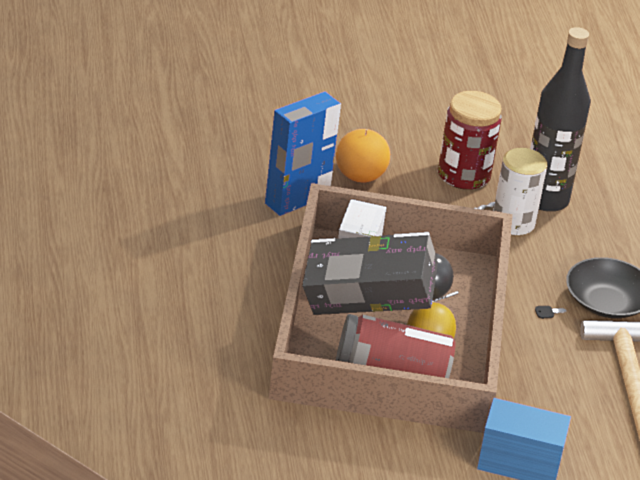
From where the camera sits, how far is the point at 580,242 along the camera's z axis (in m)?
3.278

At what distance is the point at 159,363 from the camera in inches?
116.86

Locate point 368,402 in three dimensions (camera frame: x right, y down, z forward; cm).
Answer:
(6.5, 21.8, 291.4)

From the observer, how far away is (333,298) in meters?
2.983

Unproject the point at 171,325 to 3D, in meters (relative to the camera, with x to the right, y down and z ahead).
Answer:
(-0.208, 0.120, 3.034)

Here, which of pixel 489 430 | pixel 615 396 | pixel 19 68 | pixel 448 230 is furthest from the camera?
pixel 19 68

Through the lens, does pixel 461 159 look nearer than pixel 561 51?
Yes

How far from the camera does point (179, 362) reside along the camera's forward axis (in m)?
2.974

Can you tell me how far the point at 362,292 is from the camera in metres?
2.964

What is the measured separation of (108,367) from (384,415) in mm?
381

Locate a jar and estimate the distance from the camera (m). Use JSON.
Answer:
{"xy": [470, 140], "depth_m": 3.292}

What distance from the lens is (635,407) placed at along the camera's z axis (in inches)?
116.63

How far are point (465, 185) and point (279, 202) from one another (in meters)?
0.304

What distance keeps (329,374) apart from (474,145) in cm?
56.3

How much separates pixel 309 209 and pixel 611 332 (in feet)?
1.539

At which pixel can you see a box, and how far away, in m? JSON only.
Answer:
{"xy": [370, 274], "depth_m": 2.955}

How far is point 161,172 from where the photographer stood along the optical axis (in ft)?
10.872

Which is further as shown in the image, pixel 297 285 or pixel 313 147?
pixel 313 147

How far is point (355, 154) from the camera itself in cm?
329.4
